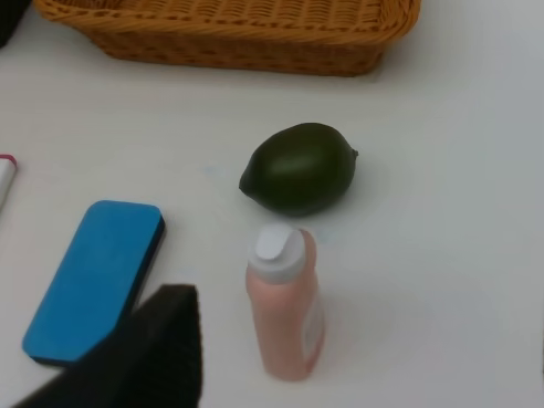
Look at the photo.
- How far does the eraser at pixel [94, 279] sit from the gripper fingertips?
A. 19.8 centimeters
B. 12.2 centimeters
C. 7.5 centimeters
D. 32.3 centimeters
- D
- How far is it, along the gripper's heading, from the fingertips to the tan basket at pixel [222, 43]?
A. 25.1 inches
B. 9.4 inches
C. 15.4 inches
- C
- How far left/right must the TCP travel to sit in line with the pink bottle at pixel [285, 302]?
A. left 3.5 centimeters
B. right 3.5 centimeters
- A
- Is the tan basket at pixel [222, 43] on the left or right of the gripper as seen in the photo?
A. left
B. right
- A
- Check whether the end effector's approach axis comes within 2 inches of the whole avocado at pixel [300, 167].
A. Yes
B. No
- B
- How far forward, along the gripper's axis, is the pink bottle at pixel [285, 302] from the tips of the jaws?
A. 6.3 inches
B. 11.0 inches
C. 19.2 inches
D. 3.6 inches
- A
